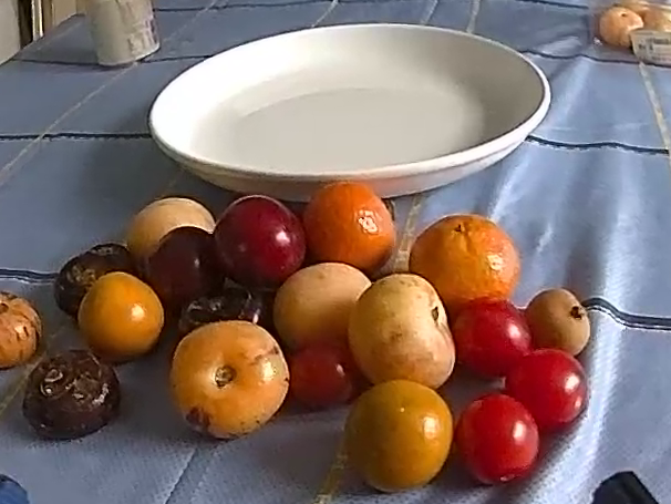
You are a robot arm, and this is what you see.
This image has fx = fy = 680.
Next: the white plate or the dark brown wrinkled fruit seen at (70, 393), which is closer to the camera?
The dark brown wrinkled fruit.
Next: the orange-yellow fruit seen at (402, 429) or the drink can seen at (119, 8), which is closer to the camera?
The orange-yellow fruit.
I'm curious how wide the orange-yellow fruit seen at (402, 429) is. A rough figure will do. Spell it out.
Four centimetres.
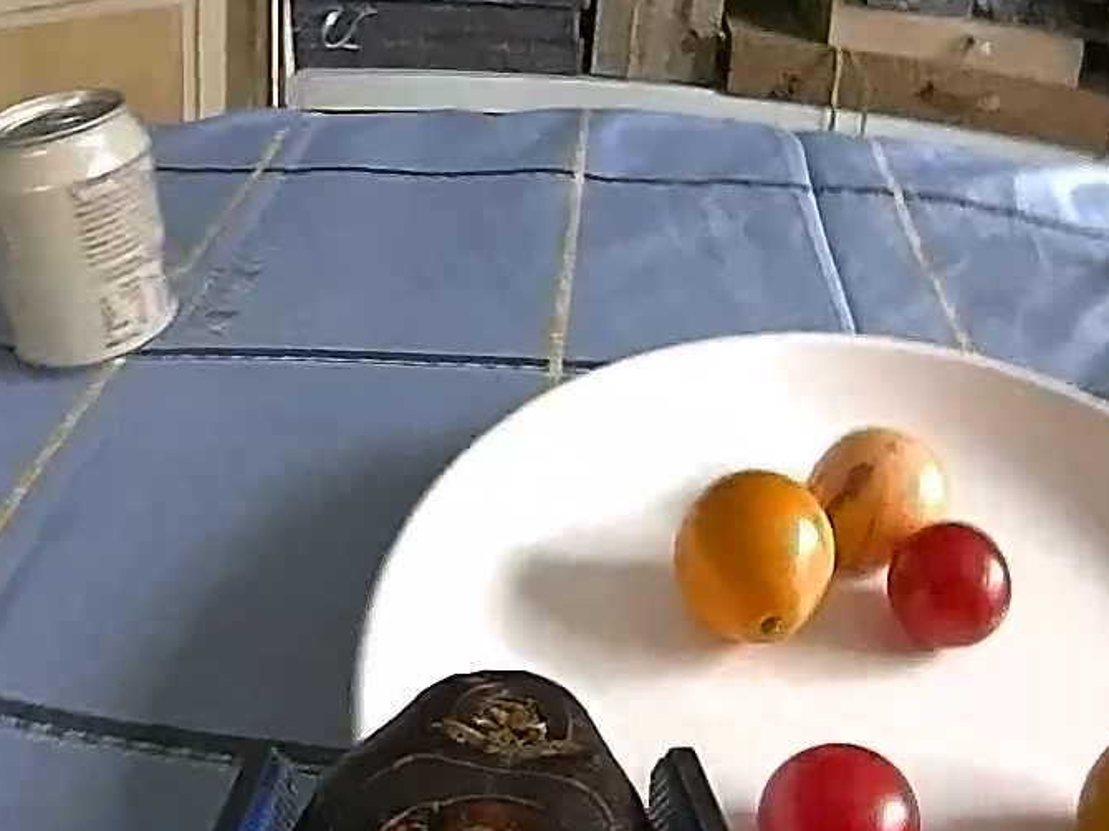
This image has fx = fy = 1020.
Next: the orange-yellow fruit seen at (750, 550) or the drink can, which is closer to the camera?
The orange-yellow fruit.
